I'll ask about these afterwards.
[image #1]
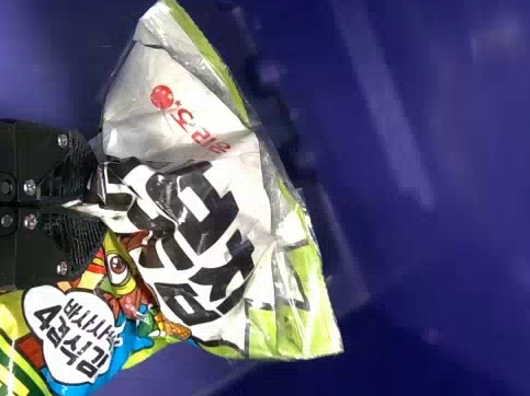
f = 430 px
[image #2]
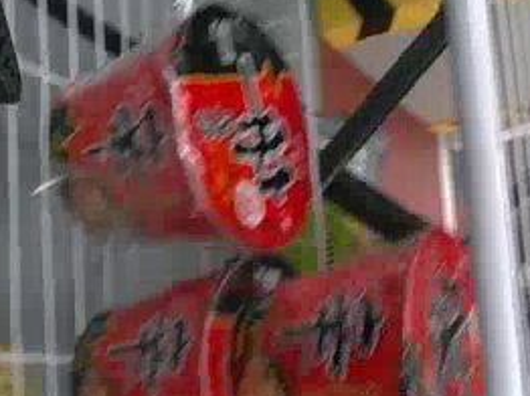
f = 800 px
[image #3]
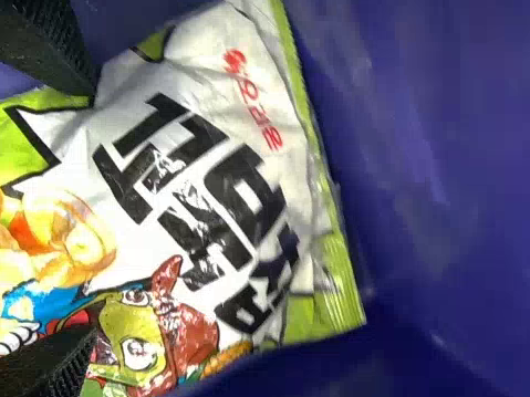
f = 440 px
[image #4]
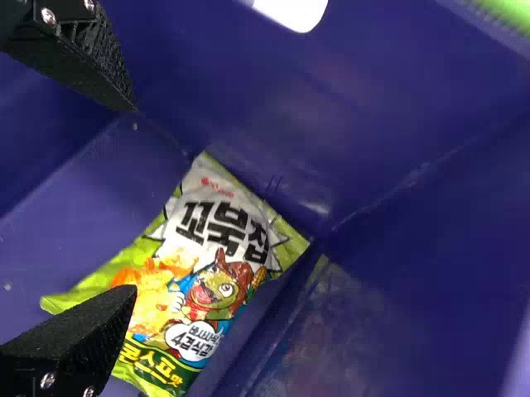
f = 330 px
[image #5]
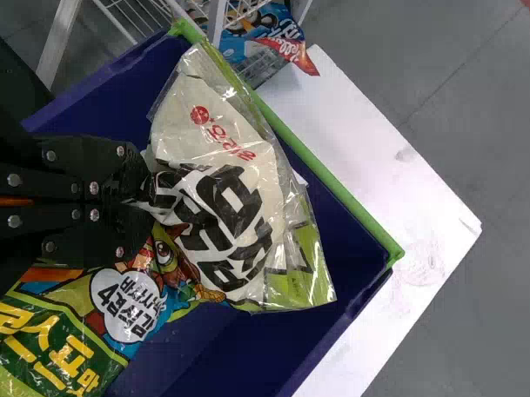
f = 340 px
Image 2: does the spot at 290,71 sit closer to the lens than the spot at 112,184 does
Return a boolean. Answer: false
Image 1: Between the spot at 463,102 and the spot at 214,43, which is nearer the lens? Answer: That would be the spot at 463,102.
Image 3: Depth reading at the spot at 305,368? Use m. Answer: The spot at 305,368 sits about 0.218 metres away.
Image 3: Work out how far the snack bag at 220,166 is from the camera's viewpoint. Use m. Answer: Estimated at 0.176 metres.
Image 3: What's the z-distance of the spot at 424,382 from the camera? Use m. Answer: The camera is 0.188 metres from the spot at 424,382.
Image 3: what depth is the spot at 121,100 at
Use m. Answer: The spot at 121,100 sits about 0.174 metres away.
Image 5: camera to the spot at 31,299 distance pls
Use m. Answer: 0.408 metres from the camera.
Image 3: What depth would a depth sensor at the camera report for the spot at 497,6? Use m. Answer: Roughly 0.104 metres.
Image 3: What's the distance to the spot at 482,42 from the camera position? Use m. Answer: 0.112 metres, roughly.
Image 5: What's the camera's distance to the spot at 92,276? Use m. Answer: Depth: 0.426 metres.
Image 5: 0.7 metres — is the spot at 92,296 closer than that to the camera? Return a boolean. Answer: true
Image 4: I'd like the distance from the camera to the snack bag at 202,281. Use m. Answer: That's 0.322 metres.
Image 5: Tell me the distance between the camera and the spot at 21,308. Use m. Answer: The depth is 0.399 metres.
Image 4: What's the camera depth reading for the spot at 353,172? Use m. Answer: Depth: 0.269 metres.
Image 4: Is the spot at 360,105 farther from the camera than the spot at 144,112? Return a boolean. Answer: false
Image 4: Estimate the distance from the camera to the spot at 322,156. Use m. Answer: Close to 0.278 metres.
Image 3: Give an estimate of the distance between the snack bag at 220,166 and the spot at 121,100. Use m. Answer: approx 0.047 metres
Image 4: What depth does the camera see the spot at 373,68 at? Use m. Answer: Roughly 0.189 metres from the viewpoint.
